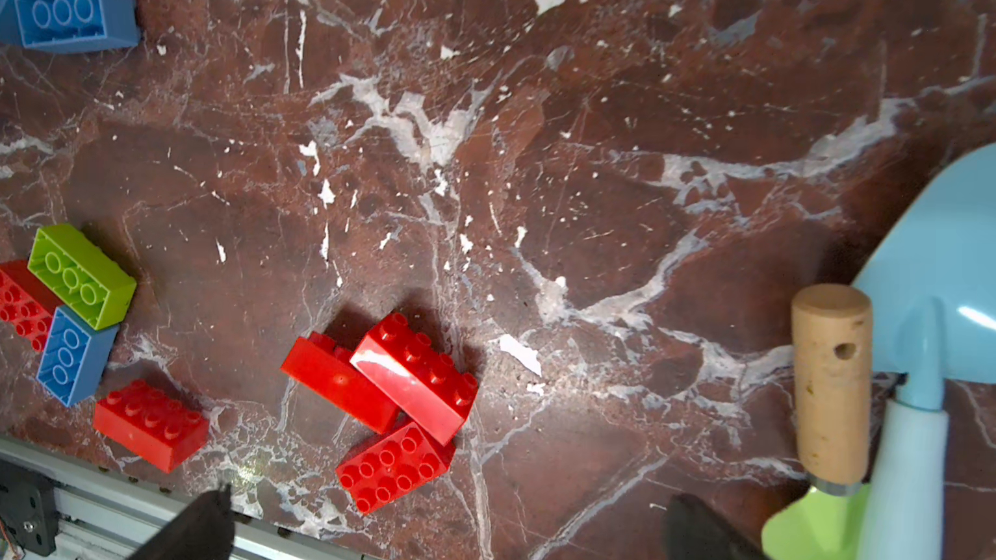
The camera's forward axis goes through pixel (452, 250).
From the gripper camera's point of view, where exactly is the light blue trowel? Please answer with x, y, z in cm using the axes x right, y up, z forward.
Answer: (20.3, -1.7, 17.1)
